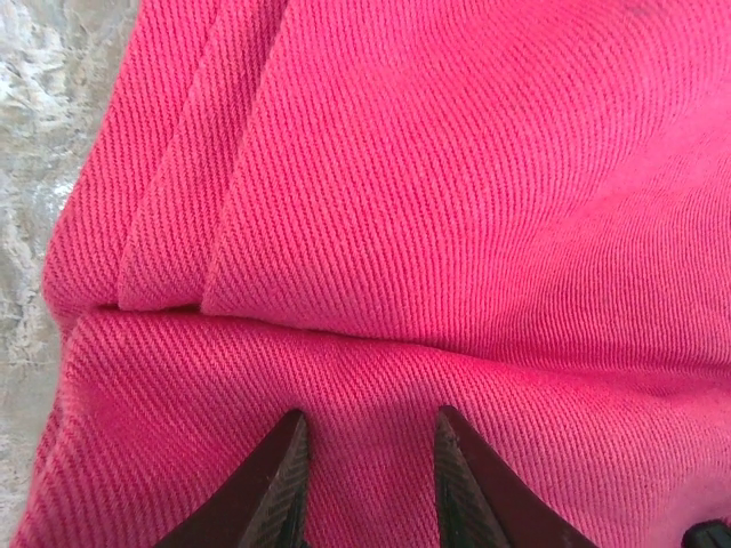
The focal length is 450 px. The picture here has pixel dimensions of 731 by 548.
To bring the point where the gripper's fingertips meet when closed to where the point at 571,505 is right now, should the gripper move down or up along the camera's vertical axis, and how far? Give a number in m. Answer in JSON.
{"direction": "down", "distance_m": 0.018}

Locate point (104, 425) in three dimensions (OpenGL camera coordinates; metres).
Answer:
(-0.051, -0.029, -0.087)

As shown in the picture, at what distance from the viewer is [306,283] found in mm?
88

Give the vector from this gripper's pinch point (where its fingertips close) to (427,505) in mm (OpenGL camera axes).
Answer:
(12, -16, 0)

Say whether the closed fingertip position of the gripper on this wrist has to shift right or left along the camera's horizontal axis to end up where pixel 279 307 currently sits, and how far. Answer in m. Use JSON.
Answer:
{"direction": "left", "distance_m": 0.019}

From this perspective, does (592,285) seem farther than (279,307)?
Yes

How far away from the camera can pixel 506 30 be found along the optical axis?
92 millimetres

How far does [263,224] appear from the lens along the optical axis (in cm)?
8.7

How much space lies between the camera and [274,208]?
0.087 m

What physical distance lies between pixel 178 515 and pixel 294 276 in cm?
5.3

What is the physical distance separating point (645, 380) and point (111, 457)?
0.126m

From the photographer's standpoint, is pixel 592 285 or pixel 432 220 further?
pixel 592 285

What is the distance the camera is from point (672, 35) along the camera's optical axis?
0.287ft

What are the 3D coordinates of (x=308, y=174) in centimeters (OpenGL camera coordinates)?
(-1.1, 2.1, -8.9)

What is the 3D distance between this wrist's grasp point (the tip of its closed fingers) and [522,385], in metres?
0.035

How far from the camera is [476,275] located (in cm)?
9.6

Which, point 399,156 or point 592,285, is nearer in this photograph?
point 399,156

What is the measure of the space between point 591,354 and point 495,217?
49 millimetres

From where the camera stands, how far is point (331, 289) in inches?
3.48

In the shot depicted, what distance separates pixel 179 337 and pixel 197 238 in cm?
2.0

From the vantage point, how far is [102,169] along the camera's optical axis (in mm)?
86

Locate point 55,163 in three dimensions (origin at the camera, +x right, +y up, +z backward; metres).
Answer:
(-0.066, 0.024, -0.094)

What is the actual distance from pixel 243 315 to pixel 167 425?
2.7 centimetres

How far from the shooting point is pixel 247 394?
9.1cm

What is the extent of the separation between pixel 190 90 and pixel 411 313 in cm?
6.4
